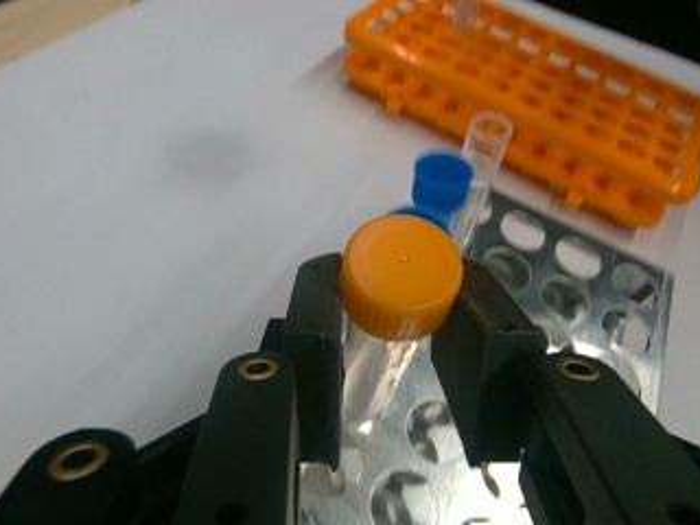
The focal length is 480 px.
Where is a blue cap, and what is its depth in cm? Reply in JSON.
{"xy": [442, 171], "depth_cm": 13.2}
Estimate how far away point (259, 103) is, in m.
0.328
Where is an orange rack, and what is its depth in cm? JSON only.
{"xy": [611, 136], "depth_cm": 28.8}
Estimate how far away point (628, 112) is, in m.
0.307
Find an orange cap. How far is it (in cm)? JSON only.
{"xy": [401, 259], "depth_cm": 8.5}
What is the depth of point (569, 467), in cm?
5.7
